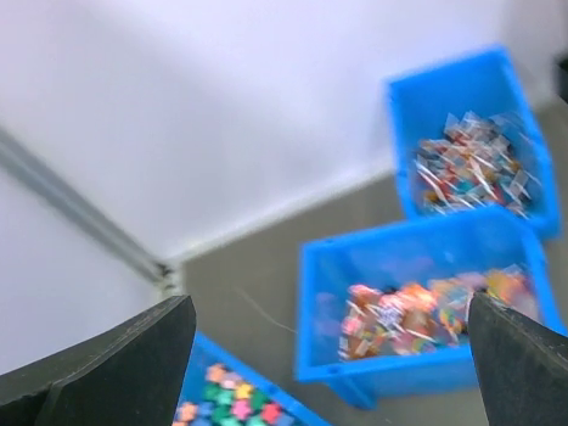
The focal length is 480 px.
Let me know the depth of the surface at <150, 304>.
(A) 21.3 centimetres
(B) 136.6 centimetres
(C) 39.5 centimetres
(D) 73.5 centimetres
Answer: (D)
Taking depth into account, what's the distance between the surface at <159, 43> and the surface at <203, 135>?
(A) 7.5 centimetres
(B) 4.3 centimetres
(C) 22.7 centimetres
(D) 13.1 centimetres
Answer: (D)
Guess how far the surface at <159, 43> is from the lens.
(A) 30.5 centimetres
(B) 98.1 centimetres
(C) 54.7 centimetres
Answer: (C)
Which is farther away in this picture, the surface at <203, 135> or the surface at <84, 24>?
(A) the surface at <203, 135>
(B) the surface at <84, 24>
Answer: (A)
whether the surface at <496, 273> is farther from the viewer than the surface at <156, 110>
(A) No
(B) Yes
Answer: (A)
